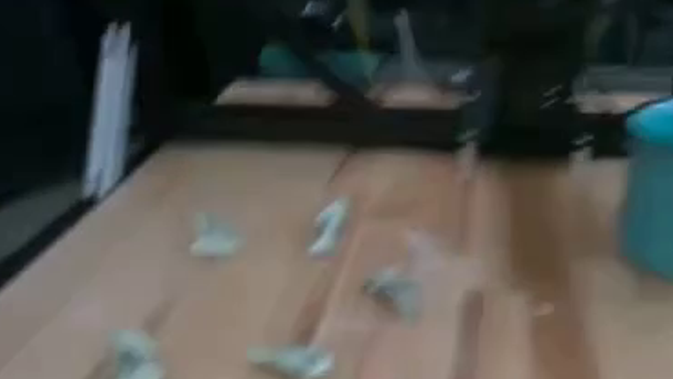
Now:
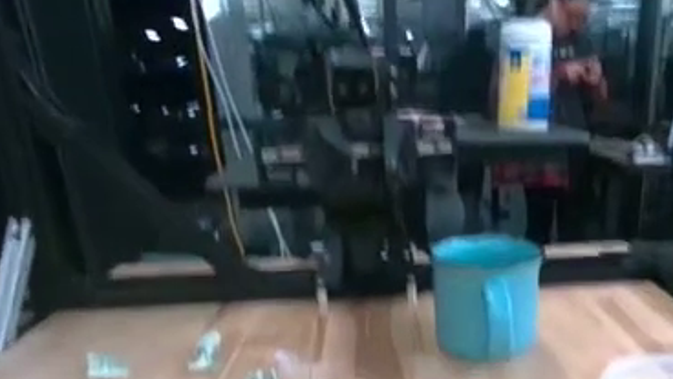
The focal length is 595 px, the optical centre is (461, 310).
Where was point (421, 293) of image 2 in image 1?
[598, 161]
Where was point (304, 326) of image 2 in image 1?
[445, 195]
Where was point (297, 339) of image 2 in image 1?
[437, 215]
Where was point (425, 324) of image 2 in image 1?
[600, 209]
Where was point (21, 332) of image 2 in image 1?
[128, 169]
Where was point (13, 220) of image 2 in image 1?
[113, 27]
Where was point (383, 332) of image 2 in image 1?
[544, 215]
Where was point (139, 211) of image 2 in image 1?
[251, 22]
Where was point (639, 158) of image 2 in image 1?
out of view
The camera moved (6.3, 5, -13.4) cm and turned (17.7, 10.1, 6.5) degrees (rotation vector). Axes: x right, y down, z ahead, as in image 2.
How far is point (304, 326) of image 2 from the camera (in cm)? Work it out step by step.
In image 1: (445, 195)
Lens distortion: small
With the camera's turn undone = (445, 195) rotated by (-17.7, -10.1, -6.5) degrees = (336, 389)
Parallax in y = 389 − 326 = 63 px
Pixels from centre = 389 − 310 = 79 px
Depth = (focal length × move down − pixels from centre × move ahead) ÷ parallax = (595 × 5 − 79 × (-13.4)) ÷ 63 = (2975 − (-1058.6)) ÷ 63 = 4033.6 ÷ 63 = 64.0 cm
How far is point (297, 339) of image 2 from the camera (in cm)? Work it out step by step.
In image 1: (437, 215)
Lens distortion: small
With the camera's turn undone = (437, 215) rotated by (-17.7, -10.1, -6.5) degrees = (329, 410)
Parallax in y = 410 − 339 = 71 px
Pixels from centre = 410 − 310 = 100 px
Depth = (focal length × move down − pixels from centre × move ahead) ÷ parallax = (595 × 5 − 100 × (-13.4)) ÷ 71 = (2975 − (-1340)) ÷ 71 = 4315 ÷ 71 = 60.8 cm
